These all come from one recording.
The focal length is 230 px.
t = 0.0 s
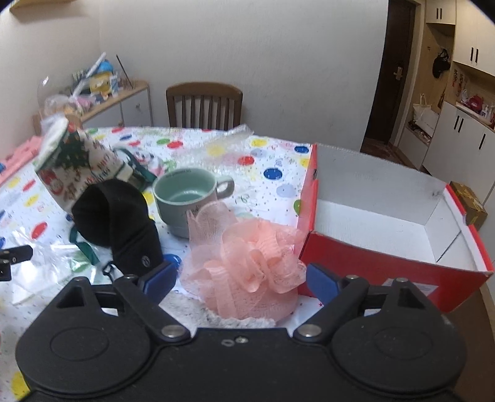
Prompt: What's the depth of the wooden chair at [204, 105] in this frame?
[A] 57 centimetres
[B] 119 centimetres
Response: [B] 119 centimetres

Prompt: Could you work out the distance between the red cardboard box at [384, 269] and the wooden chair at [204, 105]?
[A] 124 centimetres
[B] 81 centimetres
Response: [A] 124 centimetres

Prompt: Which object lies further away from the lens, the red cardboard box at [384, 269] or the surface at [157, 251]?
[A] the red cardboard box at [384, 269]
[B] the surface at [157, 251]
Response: [B] the surface at [157, 251]

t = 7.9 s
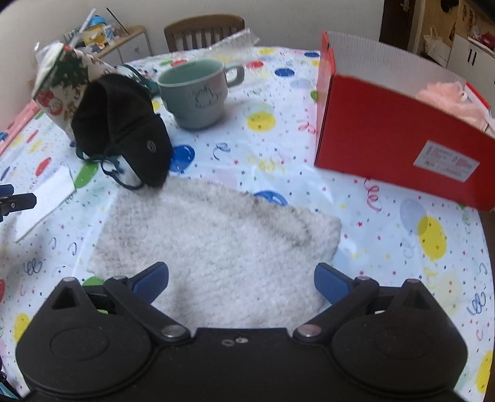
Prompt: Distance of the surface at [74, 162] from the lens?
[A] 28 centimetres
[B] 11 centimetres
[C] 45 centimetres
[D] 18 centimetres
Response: [A] 28 centimetres

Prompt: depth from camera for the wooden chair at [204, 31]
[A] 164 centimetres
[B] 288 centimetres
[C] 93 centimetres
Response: [C] 93 centimetres

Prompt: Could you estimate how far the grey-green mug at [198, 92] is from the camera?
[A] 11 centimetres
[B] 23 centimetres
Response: [B] 23 centimetres

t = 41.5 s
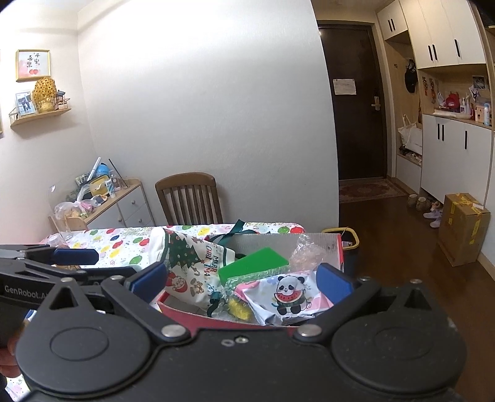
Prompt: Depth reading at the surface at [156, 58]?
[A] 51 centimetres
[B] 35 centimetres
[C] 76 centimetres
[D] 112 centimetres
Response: [D] 112 centimetres

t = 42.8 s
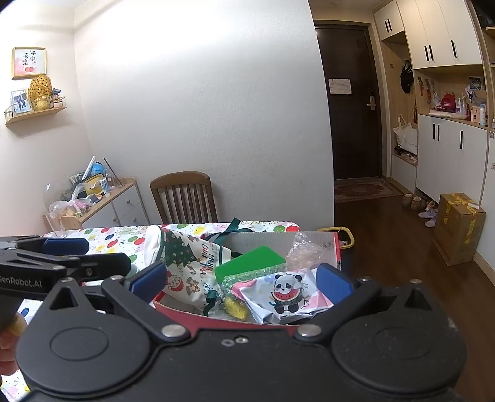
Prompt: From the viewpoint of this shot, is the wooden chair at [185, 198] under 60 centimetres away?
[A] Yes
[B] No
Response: [B] No

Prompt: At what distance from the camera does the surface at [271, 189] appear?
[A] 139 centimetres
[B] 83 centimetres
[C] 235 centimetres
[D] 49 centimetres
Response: [A] 139 centimetres

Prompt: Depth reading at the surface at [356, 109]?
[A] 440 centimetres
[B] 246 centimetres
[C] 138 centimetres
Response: [B] 246 centimetres

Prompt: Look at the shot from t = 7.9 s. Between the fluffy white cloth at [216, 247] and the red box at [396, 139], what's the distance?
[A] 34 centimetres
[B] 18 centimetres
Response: [B] 18 centimetres

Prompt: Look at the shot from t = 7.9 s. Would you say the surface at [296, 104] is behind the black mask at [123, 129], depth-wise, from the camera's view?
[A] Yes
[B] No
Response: [A] Yes

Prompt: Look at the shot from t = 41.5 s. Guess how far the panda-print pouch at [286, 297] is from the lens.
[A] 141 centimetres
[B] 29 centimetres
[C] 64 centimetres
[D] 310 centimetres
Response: [B] 29 centimetres

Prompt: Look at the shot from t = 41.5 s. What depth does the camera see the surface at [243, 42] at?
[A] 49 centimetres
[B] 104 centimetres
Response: [B] 104 centimetres

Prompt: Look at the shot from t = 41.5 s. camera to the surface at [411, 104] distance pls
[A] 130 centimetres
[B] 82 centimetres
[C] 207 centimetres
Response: [C] 207 centimetres

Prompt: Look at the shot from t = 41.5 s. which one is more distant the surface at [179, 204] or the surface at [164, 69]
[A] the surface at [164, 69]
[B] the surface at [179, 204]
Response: [B] the surface at [179, 204]

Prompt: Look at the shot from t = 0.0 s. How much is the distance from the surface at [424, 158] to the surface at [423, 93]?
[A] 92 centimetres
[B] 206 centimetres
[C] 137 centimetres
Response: [A] 92 centimetres

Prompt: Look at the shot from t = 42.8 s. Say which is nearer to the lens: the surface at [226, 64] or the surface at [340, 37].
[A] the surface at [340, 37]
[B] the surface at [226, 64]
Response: [B] the surface at [226, 64]

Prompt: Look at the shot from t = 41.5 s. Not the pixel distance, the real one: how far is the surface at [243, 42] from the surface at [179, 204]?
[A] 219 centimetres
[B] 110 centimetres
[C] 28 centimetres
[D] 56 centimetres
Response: [B] 110 centimetres

